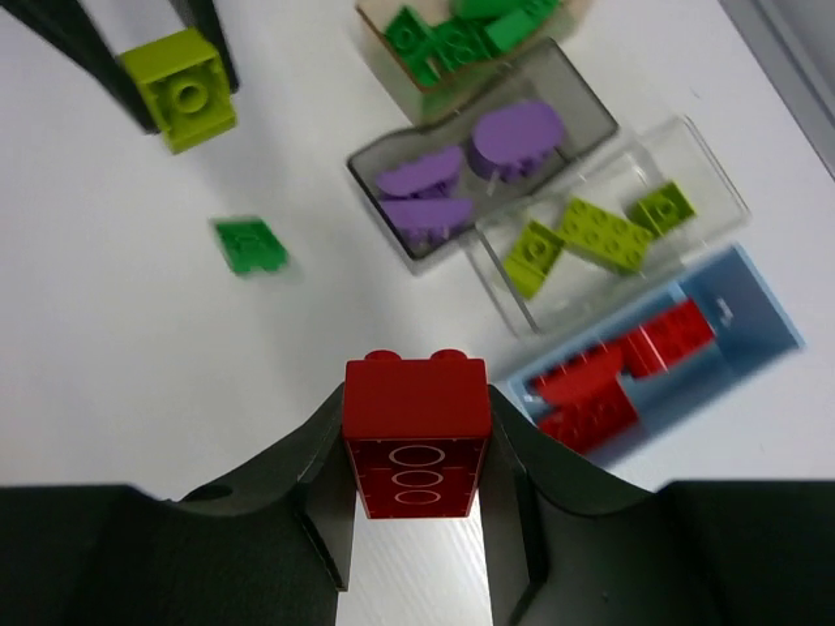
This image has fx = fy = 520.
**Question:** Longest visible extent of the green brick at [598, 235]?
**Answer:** 6.2 cm

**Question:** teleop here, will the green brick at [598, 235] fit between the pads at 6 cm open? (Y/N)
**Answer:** Y

